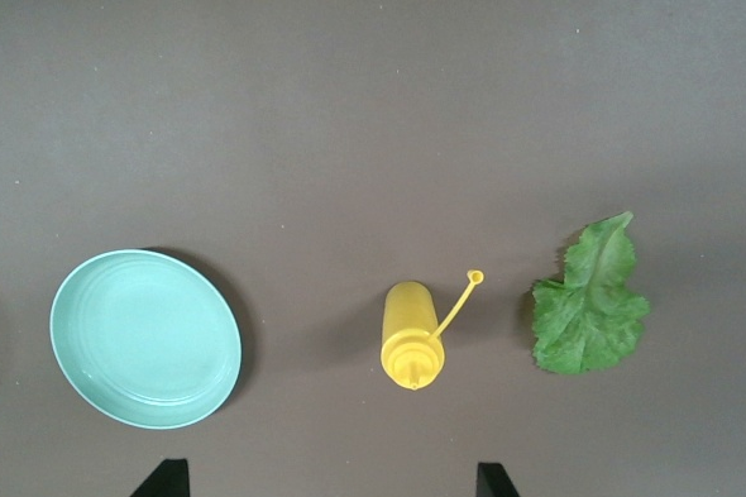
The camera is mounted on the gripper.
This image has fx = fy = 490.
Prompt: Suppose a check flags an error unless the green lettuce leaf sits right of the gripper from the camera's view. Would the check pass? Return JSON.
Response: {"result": "yes"}

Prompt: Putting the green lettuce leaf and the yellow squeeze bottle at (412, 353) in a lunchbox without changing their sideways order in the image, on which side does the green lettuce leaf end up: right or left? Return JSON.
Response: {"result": "right"}

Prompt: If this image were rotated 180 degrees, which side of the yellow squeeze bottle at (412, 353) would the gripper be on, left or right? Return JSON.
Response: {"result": "right"}

